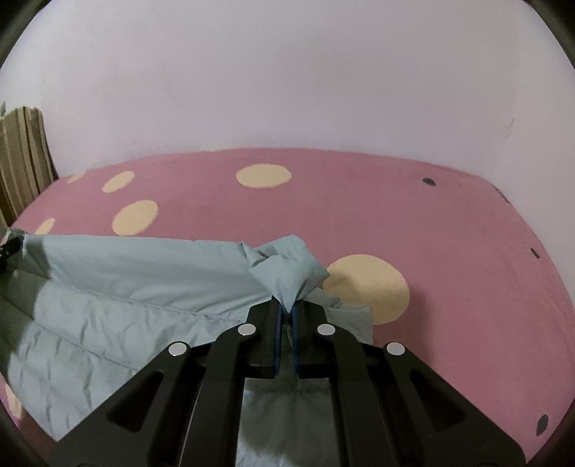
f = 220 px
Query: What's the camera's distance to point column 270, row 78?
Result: 42 centimeters
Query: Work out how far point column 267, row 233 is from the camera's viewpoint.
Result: 30 centimeters
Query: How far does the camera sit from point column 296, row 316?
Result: 9 centimeters
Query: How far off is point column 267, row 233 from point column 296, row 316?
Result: 21 centimeters
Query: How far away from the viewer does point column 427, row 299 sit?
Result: 22 centimeters
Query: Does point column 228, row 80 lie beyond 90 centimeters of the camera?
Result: Nope
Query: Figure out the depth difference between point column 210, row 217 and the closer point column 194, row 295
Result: 17 centimeters
